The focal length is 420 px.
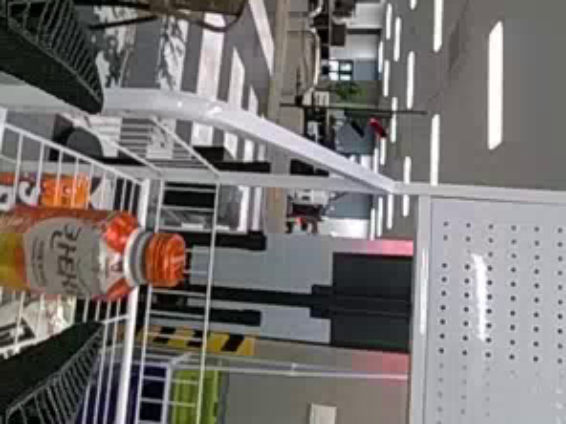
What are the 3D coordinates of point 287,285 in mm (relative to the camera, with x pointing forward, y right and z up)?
(2017, 22, -358)

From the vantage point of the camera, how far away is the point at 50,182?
511mm

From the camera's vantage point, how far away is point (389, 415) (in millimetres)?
1972

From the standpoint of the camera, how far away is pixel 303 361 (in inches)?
81.52

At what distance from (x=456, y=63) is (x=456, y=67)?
0.049 metres

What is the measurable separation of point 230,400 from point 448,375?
182.8 cm

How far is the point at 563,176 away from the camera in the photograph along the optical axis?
2887 millimetres

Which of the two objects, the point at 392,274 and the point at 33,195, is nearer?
the point at 33,195

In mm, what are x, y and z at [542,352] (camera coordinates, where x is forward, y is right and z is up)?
(460, 284, -155)

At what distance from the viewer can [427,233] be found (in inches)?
19.18

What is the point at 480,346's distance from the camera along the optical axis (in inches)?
18.33

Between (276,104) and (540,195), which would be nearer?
(540,195)

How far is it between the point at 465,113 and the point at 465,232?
4944 millimetres

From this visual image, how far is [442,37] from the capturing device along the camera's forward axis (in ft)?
19.520

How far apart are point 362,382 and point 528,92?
2.851 metres

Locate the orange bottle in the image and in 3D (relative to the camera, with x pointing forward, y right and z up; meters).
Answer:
(77, 253), at (0.267, -0.136, -0.027)

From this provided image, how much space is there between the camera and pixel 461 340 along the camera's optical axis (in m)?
0.468

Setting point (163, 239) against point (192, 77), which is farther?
point (192, 77)
